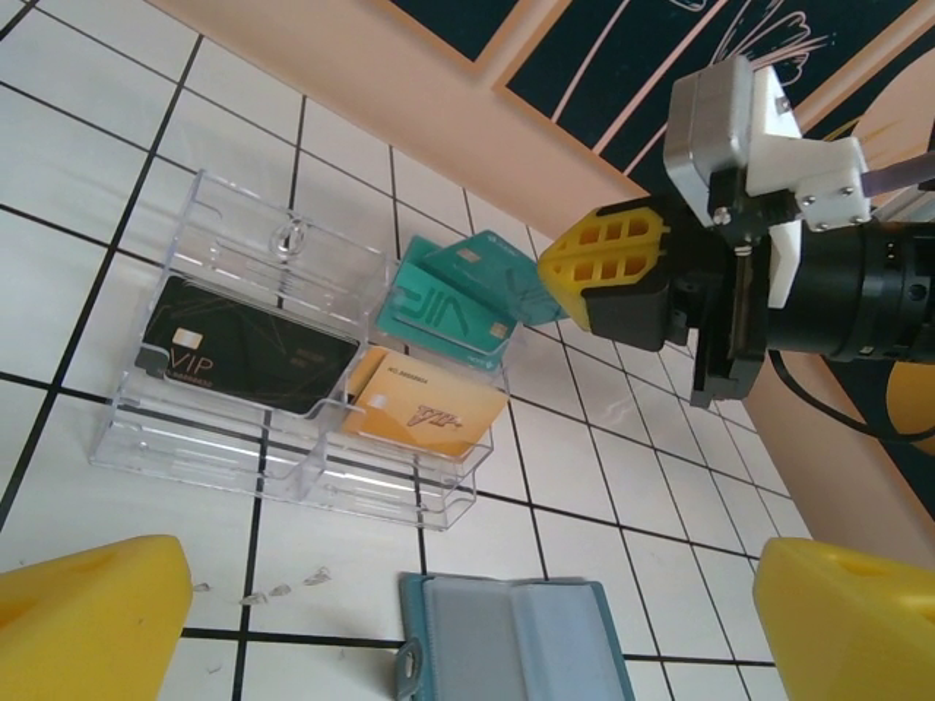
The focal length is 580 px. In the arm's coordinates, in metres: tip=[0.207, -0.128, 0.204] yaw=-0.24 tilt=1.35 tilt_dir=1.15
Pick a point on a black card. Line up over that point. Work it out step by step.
Black card: pixel (241, 351)
Spot straight below the gripper: below the image
Gap right in the image ≈ -0.025 m
Gap up in the image ≈ 0.154 m
Image right, in the arm's axes = (cos(yaw), sin(yaw)) = (cos(-0.24), sin(-0.24)) = (0.971, -0.238)
Image up, in the arm's axes = (-sin(yaw), cos(yaw)) = (0.238, 0.971)
Move = gap right × image right + gap up × image up = -0.025 × (0.971, -0.238) + 0.154 × (0.238, 0.971) = (0.012, 0.155) m
Goal = tip + move = (0.207, -0.128) + (0.012, 0.155) = (0.219, 0.027) m
Length of the move = √(0.012² + 0.155²) = 0.155 m
Lined up already (within 0.02 m)? 0.155 ≥ 0.02, so no
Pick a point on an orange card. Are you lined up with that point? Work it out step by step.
Orange card: pixel (424, 409)
Spot straight below the gripper: below the image
Gap right in the image ≈ 0.077 m
Gap up in the image ≈ 0.173 m
Image right, in the arm's axes = (cos(yaw), sin(yaw)) = (cos(-0.24), sin(-0.24)) = (0.971, -0.238)
Image up, in the arm's axes = (-sin(yaw), cos(yaw)) = (0.238, 0.971)
Move = gap right × image right + gap up × image up = 0.077 × (0.971, -0.238) + 0.173 × (0.238, 0.971) = (0.116, 0.150) m
Goal = tip + move = (0.207, -0.128) + (0.116, 0.150) = (0.323, 0.022) m
Length of the move = √(0.116² + 0.150²) = 0.190 m
Lined up (within 0.02 m)? 0.190 ≥ 0.02, so no
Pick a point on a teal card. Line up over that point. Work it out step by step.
Teal card: pixel (500, 275)
Spot straight below the gripper: below the image
Gap right in the image ≈ 0.071 m
Gap up in the image ≈ 0.213 m
Image right, in the arm's axes = (cos(yaw), sin(yaw)) = (cos(-0.24), sin(-0.24)) = (0.971, -0.238)
Image up, in the arm's axes = (-sin(yaw), cos(yaw)) = (0.238, 0.971)
Move = gap right × image right + gap up × image up = 0.071 × (0.971, -0.238) + 0.213 × (0.238, 0.971) = (0.120, 0.190) m
Goal = tip + move = (0.207, -0.128) + (0.120, 0.190) = (0.327, 0.062) m
Length of the move = √(0.120² + 0.190²) = 0.225 m
Lined up already (within 0.02 m)? 0.225 ≥ 0.02, so no
